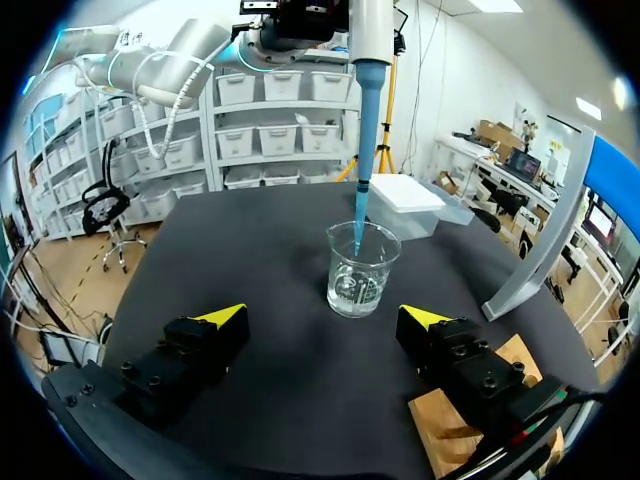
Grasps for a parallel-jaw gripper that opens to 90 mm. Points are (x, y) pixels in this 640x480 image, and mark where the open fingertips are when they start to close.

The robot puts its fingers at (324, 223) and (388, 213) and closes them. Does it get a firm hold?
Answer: Yes

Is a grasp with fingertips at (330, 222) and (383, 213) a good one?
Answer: Yes

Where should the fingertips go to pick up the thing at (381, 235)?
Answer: [[340, 210], [379, 218]]

